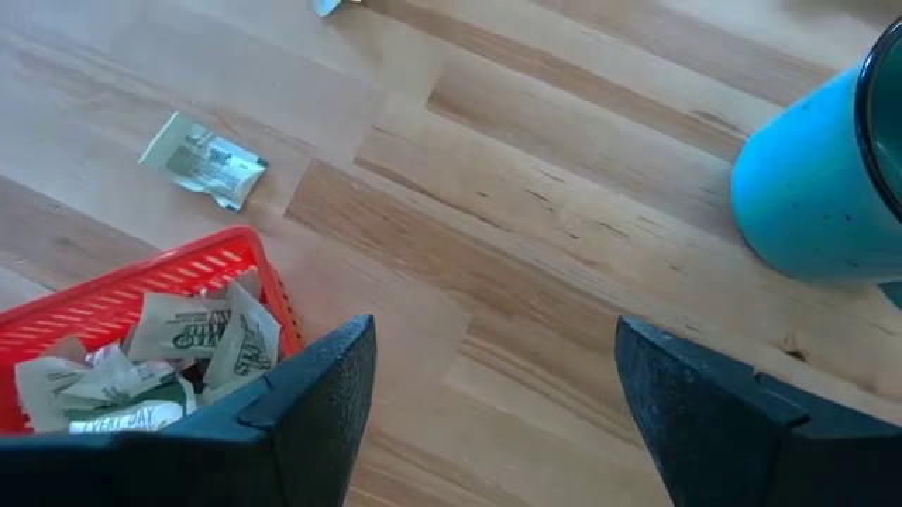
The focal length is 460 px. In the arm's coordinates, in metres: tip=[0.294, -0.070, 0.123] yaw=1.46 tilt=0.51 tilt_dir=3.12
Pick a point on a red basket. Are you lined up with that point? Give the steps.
Red basket: pixel (92, 310)
Going straight down, the gripper lands at: (491, 327)
Offset right in the image ≈ -0.183 m
Offset up in the image ≈ 0.008 m
Image right, in the arm's axes = (cos(yaw), sin(yaw)) = (cos(1.46), sin(1.46)) = (0.111, 0.994)
Image up, in the arm's axes = (-sin(yaw), cos(yaw)) = (-0.994, 0.111)
Move = offset right × image right + offset up × image up = -0.183 × (0.111, 0.994) + 0.008 × (-0.994, 0.111) = (-0.028, -0.181) m
Goal = tip + move = (0.294, -0.070) + (-0.028, -0.181) = (0.266, -0.251) m
Length of the move = √((-0.028)² + (-0.181)²) = 0.183 m
Lined up (within 0.02 m)? 0.183 ≥ 0.02, so no
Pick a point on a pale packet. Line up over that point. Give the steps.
Pale packet: pixel (245, 357)
Going straight down, the gripper lands at: (491, 327)
Offset right in the image ≈ -0.115 m
Offset up in the image ≈ -0.013 m
Image right, in the arm's axes = (cos(yaw), sin(yaw)) = (cos(1.46), sin(1.46)) = (0.111, 0.994)
Image up, in the arm's axes = (-sin(yaw), cos(yaw)) = (-0.994, 0.111)
Move = offset right × image right + offset up × image up = -0.115 × (0.111, 0.994) + (-0.013) × (-0.994, 0.111) = (0.000, -0.116) m
Goal = tip + move = (0.294, -0.070) + (0.000, -0.116) = (0.294, -0.186) m
Length of the move = √(0.000² + (-0.116)²) = 0.116 m
Already lined up (within 0.02 m)? 0.116 ≥ 0.02, so no
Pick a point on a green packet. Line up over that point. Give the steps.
Green packet: pixel (164, 403)
Going straight down, the gripper lands at: (491, 327)
Offset right in the image ≈ -0.145 m
Offset up in the image ≈ -0.032 m
Image right, in the arm's axes = (cos(yaw), sin(yaw)) = (cos(1.46), sin(1.46)) = (0.111, 0.994)
Image up, in the arm's axes = (-sin(yaw), cos(yaw)) = (-0.994, 0.111)
Move = offset right × image right + offset up × image up = -0.145 × (0.111, 0.994) + (-0.032) × (-0.994, 0.111) = (0.016, -0.148) m
Goal = tip + move = (0.294, -0.070) + (0.016, -0.148) = (0.310, -0.218) m
Length of the move = √(0.016² + (-0.148)²) = 0.149 m
Already lined up (within 0.02 m)? 0.149 ≥ 0.02, so no
